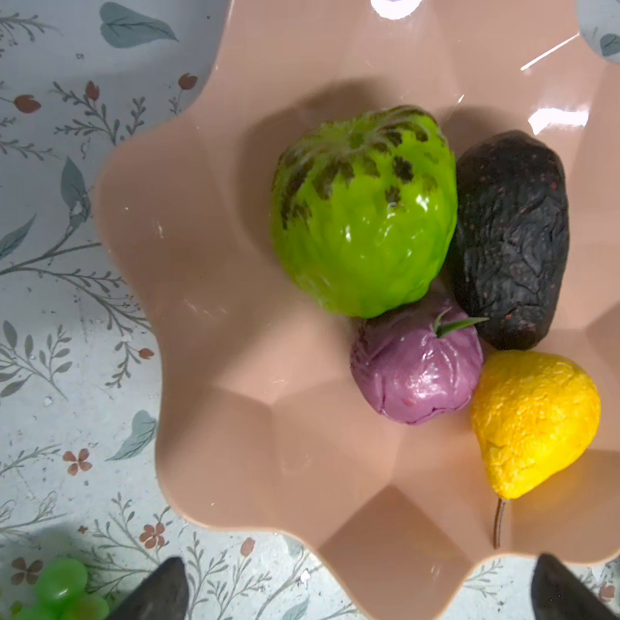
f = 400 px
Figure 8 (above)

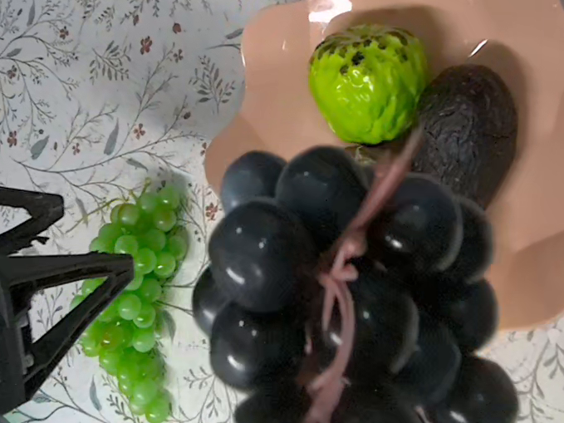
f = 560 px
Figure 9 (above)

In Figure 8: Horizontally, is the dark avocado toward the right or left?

Right

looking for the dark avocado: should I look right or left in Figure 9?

Right

